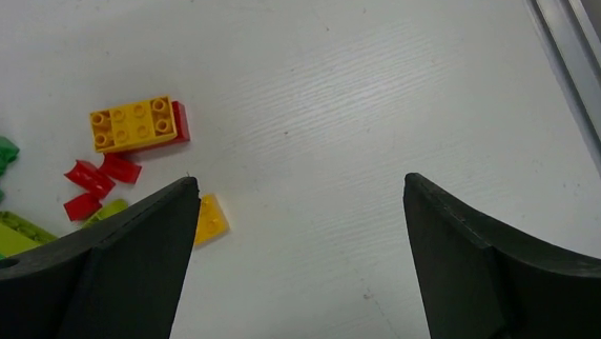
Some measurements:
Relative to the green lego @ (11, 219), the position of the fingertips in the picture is higher.
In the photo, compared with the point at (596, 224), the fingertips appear higher.
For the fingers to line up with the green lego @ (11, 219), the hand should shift 24.0 cm to the left.
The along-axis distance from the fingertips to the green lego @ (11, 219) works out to 7.8 cm.
